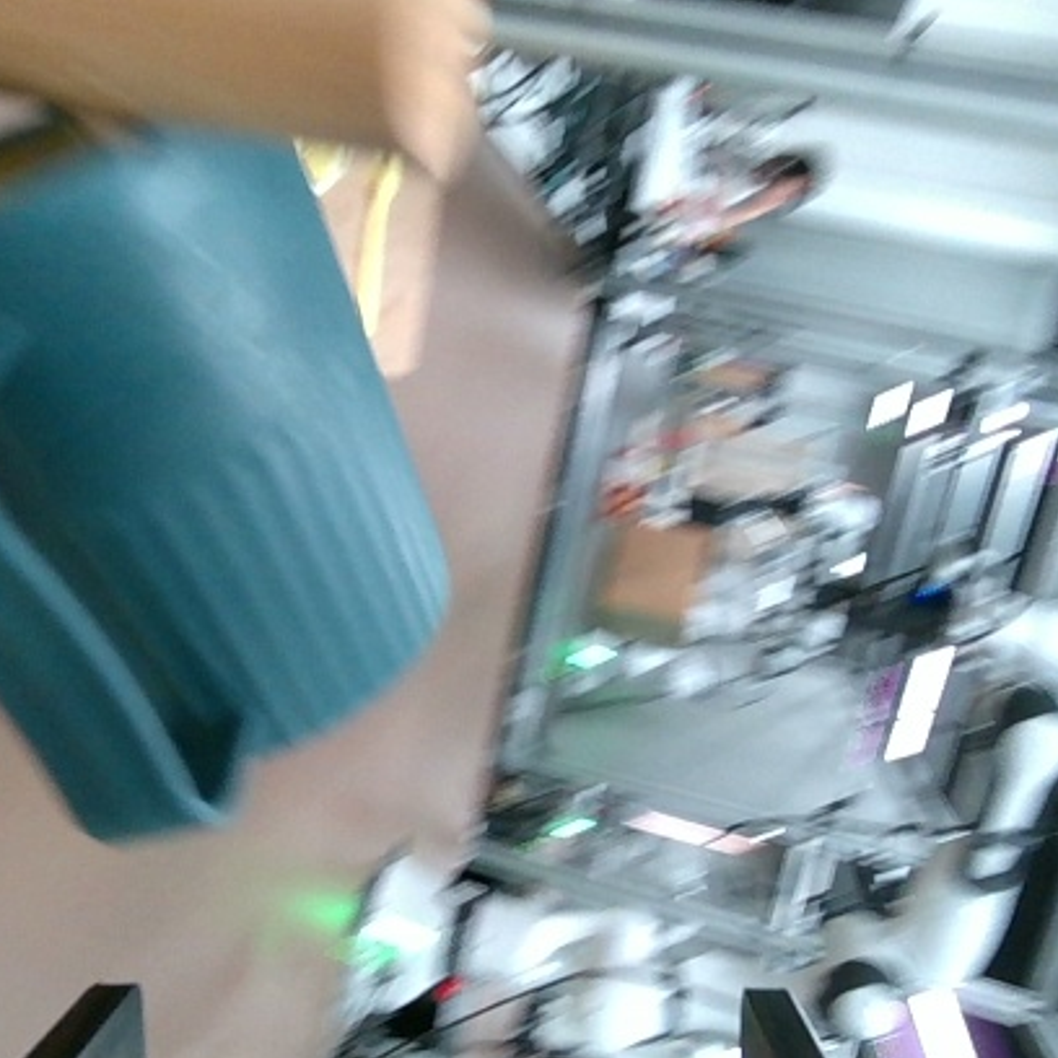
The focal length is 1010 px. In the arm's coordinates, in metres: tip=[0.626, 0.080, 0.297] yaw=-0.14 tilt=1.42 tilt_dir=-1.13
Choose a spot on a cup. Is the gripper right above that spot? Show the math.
Cup: at (115, 483)
Where the gripper would land: left of the picture
Gap right in the picture ≈ 0.041 m
Gap up in the picture ≈ 0.070 m
Picture right, in the arm's axes = (cos(yaw), sin(yaw)) = (cos(-0.14), sin(-0.14)) = (0.990, -0.140)
Picture up, in the arm's axes = (-sin(yaw), cos(yaw)) = (0.140, 0.990)
Move = gap right × picture right + gap up × picture up = 0.041 × (0.990, -0.140) + 0.070 × (0.140, 0.990) = (0.050, 0.064) m
Target = tip + move = (0.626, 0.080) + (0.050, 0.064) = (0.676, 0.144) m
Distance to move = √(0.050² + 0.064²) = 0.081 m
Lined up (within 0.02 m)? 0.081 ≥ 0.02, so no
